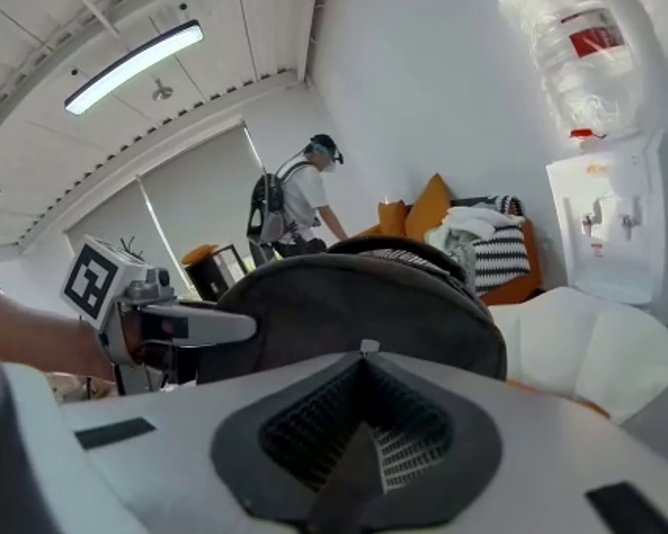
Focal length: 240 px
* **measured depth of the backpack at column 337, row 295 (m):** 0.21
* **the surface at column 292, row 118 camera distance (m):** 2.73
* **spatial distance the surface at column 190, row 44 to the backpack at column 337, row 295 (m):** 2.14
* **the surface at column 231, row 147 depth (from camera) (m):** 2.82
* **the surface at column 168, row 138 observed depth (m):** 2.49
